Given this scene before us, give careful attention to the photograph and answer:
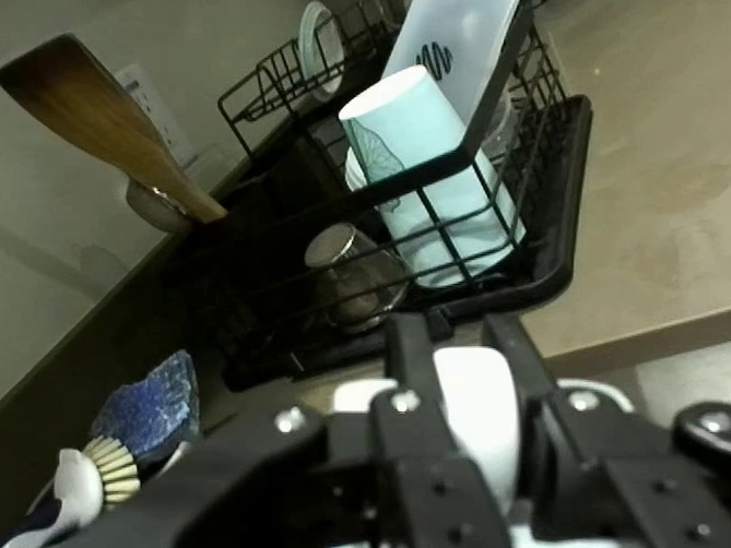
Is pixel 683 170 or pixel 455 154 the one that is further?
pixel 683 170

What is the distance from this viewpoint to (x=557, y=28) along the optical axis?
45.66 inches

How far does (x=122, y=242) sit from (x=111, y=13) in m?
0.229

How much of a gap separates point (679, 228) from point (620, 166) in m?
0.139

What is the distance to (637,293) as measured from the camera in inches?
18.51

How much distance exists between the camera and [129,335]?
26.74 inches

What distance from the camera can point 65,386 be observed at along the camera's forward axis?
24.15 inches

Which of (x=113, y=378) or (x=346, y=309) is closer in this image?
(x=346, y=309)

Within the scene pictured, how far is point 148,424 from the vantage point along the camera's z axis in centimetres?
51.2

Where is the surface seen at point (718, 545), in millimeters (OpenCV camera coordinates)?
(38, 30, 89)

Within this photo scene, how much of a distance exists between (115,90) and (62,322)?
22.2cm

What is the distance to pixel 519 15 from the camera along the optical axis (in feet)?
1.843

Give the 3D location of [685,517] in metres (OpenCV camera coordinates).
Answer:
(0.036, 0.028, 0.093)

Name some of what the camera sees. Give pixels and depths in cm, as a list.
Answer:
- white handle [480, 411]: 13.8 cm

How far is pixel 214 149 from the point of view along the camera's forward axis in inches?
33.89

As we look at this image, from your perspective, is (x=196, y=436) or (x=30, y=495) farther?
(x=30, y=495)

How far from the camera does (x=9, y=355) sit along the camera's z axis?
58.8 centimetres

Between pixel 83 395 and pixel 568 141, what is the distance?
45.4 centimetres
